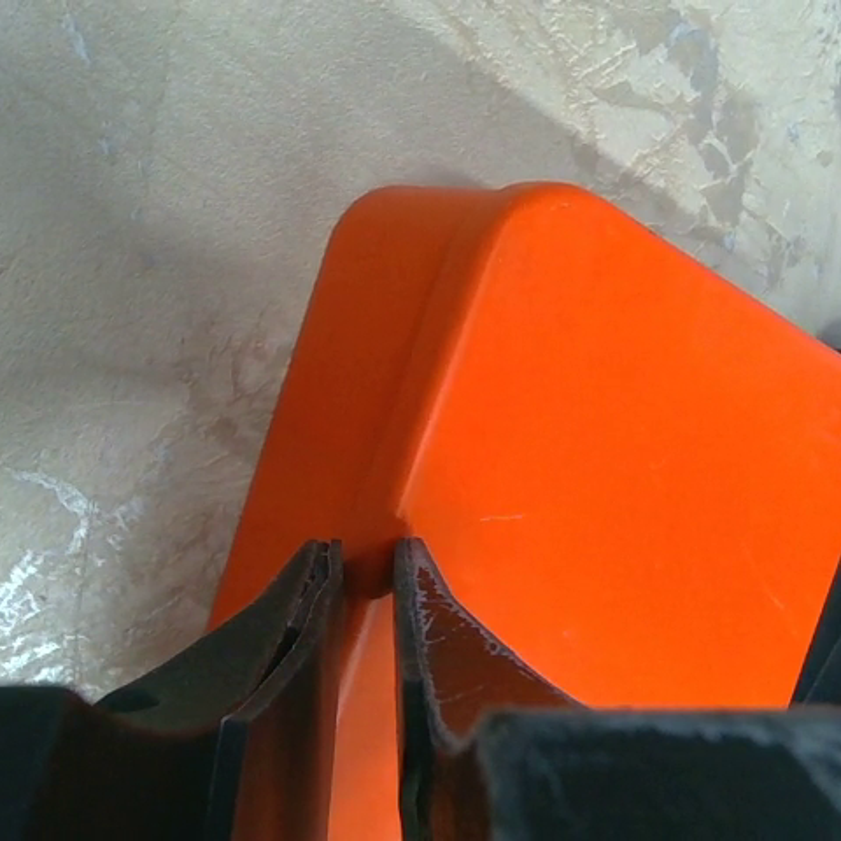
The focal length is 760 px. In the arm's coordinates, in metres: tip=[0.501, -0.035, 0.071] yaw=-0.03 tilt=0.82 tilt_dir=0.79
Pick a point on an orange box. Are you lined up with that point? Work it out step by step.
Orange box: at (635, 456)
Where the gripper would land if lowered straight down: (285, 502)
Offset right in the image ≈ 0.073 m
Offset up in the image ≈ 0.008 m
Image right, in the arm's axes = (cos(yaw), sin(yaw)) = (cos(-0.03), sin(-0.03)) = (1.000, -0.030)
Image up, in the arm's axes = (-sin(yaw), cos(yaw)) = (0.030, 1.000)
Move = offset right × image right + offset up × image up = 0.073 × (1.000, -0.030) + 0.008 × (0.030, 1.000) = (0.073, 0.006) m
Target = tip + move = (0.501, -0.035) + (0.073, 0.006) = (0.574, -0.029) m
Distance to move = √(0.073² + 0.006²) = 0.073 m
Lined up (within 0.02 m)? 0.073 ≥ 0.02, so no
